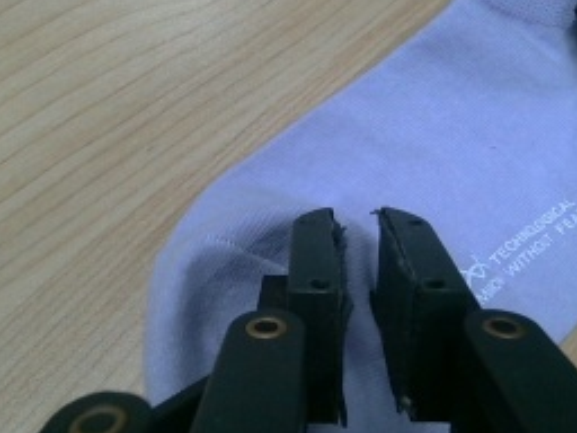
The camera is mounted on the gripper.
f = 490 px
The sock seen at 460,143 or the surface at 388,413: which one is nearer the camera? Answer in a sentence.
Between the sock seen at 460,143 and the surface at 388,413, the one that comes first in depth is the surface at 388,413.

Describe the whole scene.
A light purple sock with white printed lettering lies on a pale wood-grain surface. A black gripper reaches in from the bottom of the view, with its two fingers over the sock and a small gap between them.

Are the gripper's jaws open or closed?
Slightly open

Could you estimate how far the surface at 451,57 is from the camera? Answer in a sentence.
Along the camera's viewing axis, the surface at 451,57 is 13.7cm out.

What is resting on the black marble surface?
The surface isn't black marble; it is light brown with a wood grain, and a fabric item lies on it.

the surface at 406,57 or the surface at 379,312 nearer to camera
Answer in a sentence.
Looking at the surface at 406,57 and the surface at 379,312, the camera sits closer to the surface at 379,312.

